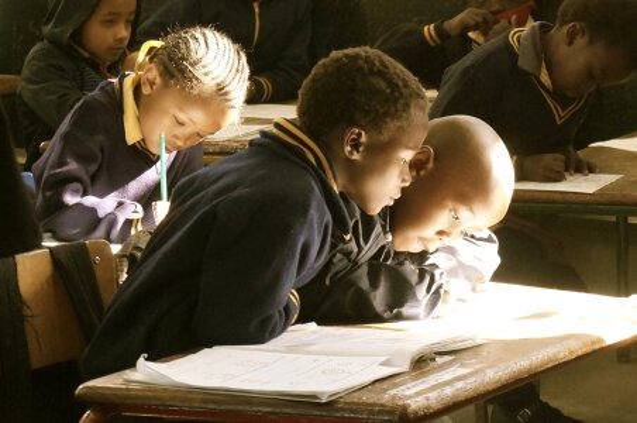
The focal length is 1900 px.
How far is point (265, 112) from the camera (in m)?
6.453
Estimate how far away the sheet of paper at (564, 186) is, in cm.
479.9
